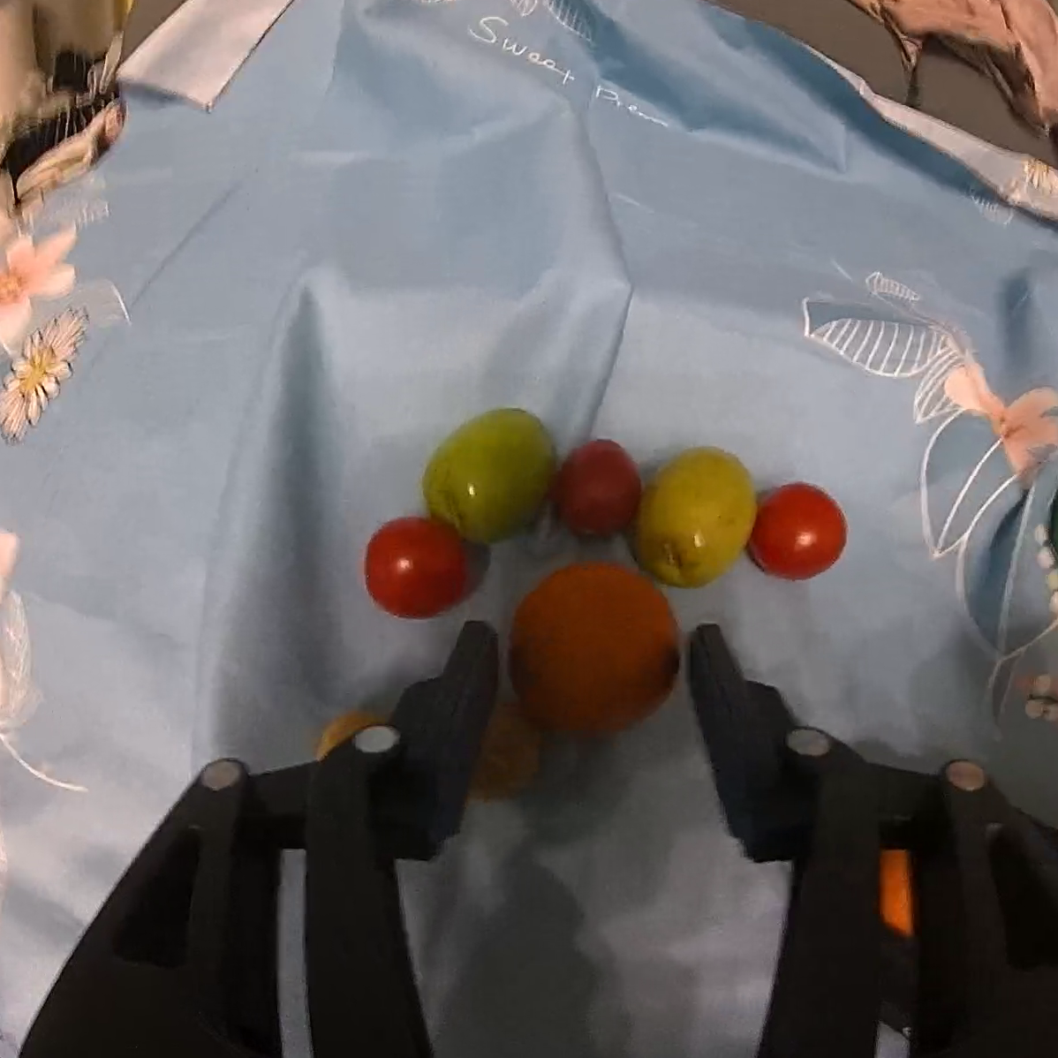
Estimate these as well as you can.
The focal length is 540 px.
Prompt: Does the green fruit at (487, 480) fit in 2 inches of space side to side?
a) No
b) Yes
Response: b

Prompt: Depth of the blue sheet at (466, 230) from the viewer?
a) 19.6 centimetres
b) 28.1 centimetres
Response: a

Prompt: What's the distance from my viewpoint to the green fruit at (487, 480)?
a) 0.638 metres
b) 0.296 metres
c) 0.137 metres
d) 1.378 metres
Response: c

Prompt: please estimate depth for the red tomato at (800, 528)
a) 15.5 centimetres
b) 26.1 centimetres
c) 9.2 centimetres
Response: a

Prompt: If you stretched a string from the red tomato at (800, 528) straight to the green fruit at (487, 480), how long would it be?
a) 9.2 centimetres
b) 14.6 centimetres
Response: a

